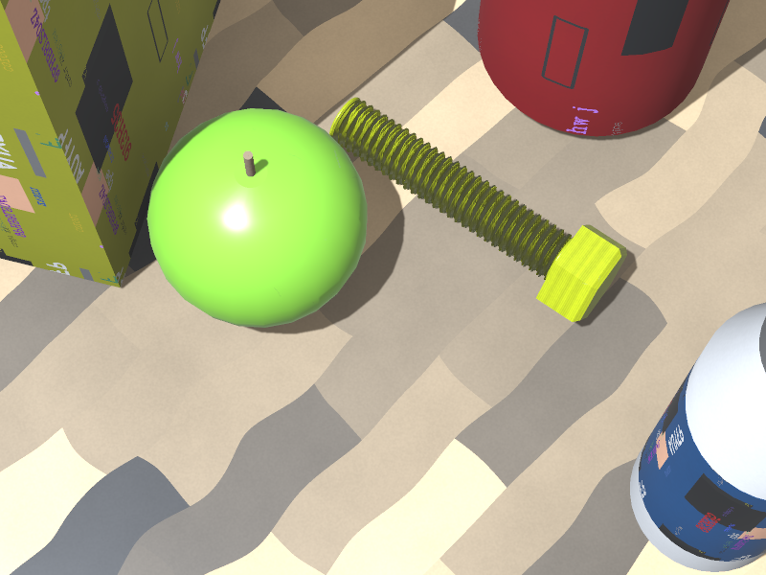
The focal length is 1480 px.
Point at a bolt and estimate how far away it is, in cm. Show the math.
Location: (485, 211)
Endpoints: (339, 111), (607, 290)
Span in pixels = √((607 - 339)² + (290 - 111)²) = 322 px
Physical span ≈ 9.5 cm
Depth = focal length × physical span / span in pixels = 1480 × 9.5 / 322 = 43.7 cm
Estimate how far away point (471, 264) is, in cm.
44.3
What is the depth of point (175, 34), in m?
0.431
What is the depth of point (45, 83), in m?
0.333
